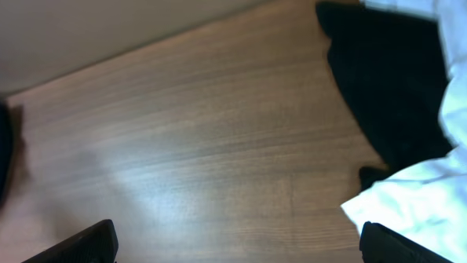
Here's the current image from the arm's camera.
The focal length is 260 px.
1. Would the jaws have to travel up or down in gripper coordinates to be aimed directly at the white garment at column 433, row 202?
In gripper coordinates, pointing straight at the white garment at column 433, row 202 requires the gripper to move down.
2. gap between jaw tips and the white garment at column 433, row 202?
The gap between the jaw tips and the white garment at column 433, row 202 is about 0.276 m.
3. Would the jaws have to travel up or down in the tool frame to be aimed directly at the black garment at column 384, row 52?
In the gripper's own frame, pointing straight at the black garment at column 384, row 52 requires the gripper to move up.
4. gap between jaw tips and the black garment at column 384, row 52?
The gap between the jaw tips and the black garment at column 384, row 52 is about 0.331 m.
